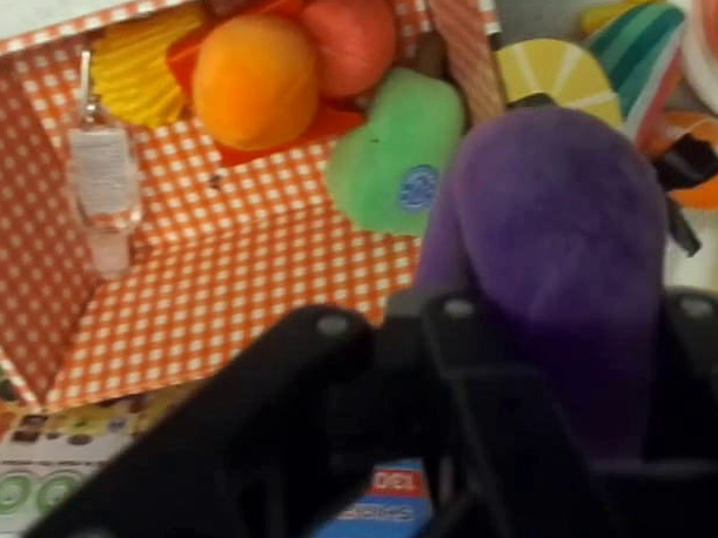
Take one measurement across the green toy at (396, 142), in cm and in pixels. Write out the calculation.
Physical size: about 7.8 cm
Endpoints: (363, 229), (423, 74)
Apparent size = sqrt((423 - 363)^2 + (229 - 74)^2) = 166 px
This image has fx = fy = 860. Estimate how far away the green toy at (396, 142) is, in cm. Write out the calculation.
Depth = focal length * physical size / apparent size = 860 * 7.8 / 166 = 40.4 cm
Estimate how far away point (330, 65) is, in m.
0.37
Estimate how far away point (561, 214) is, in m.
0.14
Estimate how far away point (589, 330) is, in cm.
12.9
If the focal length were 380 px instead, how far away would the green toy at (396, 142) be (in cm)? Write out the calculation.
Depth = focal length * physical size / apparent size = 380 * 7.8 / 166 = 17.9 cm
